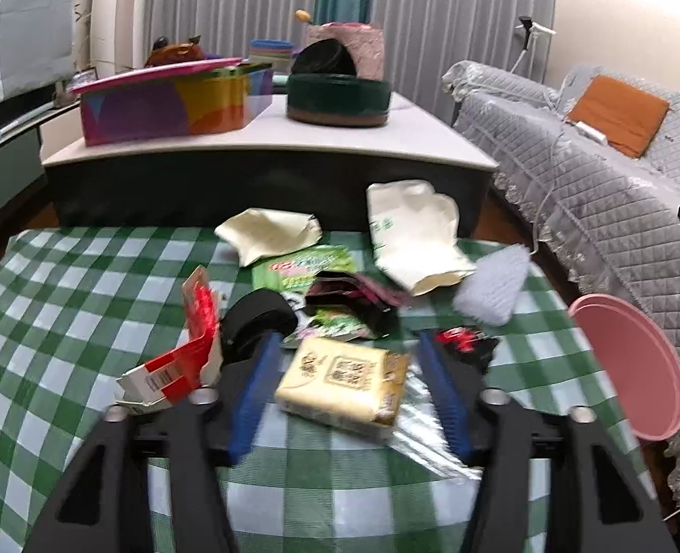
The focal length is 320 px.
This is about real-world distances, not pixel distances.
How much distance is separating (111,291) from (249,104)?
0.874 ft

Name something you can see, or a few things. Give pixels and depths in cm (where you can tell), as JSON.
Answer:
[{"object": "black tape roll", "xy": [256, 325], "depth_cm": 19.6}, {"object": "white side table", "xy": [269, 138], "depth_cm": 29.6}, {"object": "yellow tissue pack", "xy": [343, 378], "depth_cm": 17.7}, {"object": "green checked tablecloth", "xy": [70, 302]}, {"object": "colourful tin", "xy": [167, 102], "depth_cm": 27.1}, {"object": "dark green round tin", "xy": [338, 97], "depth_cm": 32.5}]

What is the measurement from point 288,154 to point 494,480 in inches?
11.87

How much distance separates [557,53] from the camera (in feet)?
4.568

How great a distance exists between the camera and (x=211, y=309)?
0.563ft

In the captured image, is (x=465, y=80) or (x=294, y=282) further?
(x=465, y=80)

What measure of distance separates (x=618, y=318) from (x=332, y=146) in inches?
19.14

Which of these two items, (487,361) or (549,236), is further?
(549,236)

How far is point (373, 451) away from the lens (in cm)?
17.1

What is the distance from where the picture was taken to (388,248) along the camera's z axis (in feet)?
1.016

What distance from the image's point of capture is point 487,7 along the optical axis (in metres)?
1.370

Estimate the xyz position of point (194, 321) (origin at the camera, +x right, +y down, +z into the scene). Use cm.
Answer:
(-9.3, 3.0, 18.5)

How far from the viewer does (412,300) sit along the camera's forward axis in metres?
0.277

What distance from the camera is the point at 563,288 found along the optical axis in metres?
0.776

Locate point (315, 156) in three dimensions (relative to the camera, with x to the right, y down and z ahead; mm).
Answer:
(-25, -117, 292)

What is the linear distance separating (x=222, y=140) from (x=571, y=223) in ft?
2.908

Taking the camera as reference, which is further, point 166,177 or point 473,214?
point 473,214

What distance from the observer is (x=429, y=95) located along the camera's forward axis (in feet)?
6.018
